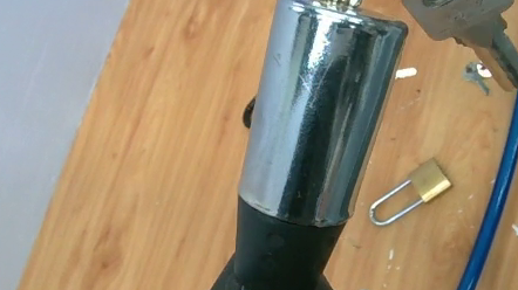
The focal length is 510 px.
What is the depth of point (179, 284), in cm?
53.6
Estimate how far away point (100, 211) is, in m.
0.637
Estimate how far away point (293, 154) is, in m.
0.092
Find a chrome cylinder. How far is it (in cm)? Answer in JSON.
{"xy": [333, 49], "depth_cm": 8.3}
